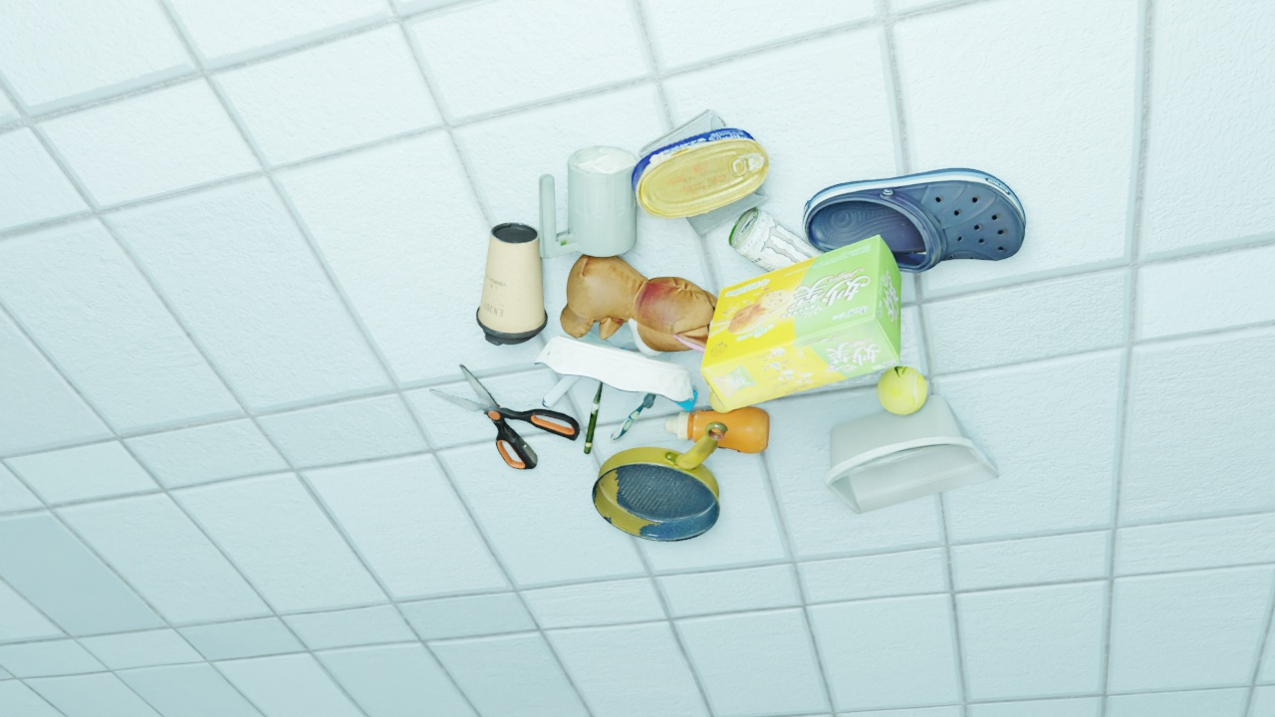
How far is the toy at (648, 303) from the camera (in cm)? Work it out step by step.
Edge pixels: (566, 292), (713, 316)
Actual span across the line of sight ≈ 18.2 cm
Apparent span = √((713 - 566)² + (316 - 292)²) = 149 px
Focal length ≈ 910 px
Distance = focal length · actual span / apparent span = 910 · 18.2 / 149 = 111.2 cm
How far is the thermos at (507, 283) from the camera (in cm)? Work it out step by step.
Edge pixels: (502, 223), (514, 344)
Actual span across the line of sight ≈ 15.4 cm
Apparent span = √((514 - 502)² + (344 - 223)²) = 122 px
Distance = focal length · actual span / apparent span = 910 · 15.4 / 122 = 114.9 cm
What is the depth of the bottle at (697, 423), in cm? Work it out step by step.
Edge pixels: (665, 427), (770, 427)
Actual span across the line of sight ≈ 15.0 cm
Apparent span = 770 - 665 = 105 px
Distance = focal length · actual span / apparent span = 910 · 15.0 / 105 = 130.0 cm
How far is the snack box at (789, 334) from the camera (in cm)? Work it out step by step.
Edge pixels: (702, 355), (899, 301)
Actual span across the line of sight ≈ 23.0 cm
Apparent span = √((899 - 702)² + (355 - 301)²) = 204 px
Distance = focal length · actual span / apparent span = 910 · 23.0 / 204 = 102.6 cm
